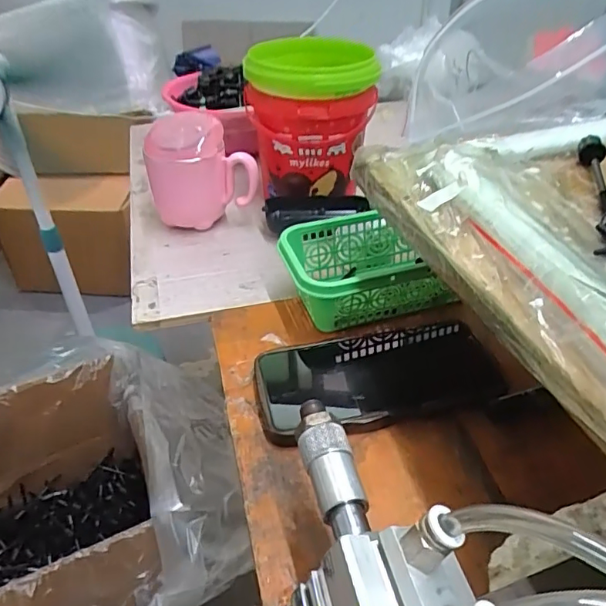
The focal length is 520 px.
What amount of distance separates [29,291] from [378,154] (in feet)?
5.29

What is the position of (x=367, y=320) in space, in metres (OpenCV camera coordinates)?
(0.052, 0.014, 0.415)

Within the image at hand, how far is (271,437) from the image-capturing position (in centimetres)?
32.7

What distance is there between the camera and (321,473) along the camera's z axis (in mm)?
234

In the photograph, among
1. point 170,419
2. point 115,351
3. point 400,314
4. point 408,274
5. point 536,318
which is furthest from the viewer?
point 115,351

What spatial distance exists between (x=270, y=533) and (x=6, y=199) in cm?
152.2

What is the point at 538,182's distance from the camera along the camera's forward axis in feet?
0.98

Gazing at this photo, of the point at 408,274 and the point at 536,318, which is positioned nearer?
the point at 536,318

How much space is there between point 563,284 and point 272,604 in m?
0.20

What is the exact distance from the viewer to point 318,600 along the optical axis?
0.19 meters

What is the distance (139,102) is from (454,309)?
4.379 ft

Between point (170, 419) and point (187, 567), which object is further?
point (170, 419)

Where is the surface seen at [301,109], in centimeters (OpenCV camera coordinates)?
(-0.2, -17.8, 47.4)

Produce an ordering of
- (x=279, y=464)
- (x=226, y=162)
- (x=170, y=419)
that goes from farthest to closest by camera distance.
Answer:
(x=170, y=419)
(x=226, y=162)
(x=279, y=464)

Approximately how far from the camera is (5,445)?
30.15 inches

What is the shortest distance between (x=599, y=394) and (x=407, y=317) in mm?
239

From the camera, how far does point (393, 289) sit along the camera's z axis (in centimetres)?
39.5

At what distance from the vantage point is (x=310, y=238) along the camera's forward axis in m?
0.44

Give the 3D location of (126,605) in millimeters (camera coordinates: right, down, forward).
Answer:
(-197, 337, 574)

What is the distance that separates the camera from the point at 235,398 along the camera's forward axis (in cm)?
36.0

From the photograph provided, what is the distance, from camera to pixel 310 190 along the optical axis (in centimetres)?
53.9

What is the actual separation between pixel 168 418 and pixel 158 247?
7.73 inches

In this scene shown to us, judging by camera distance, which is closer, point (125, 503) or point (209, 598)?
point (209, 598)
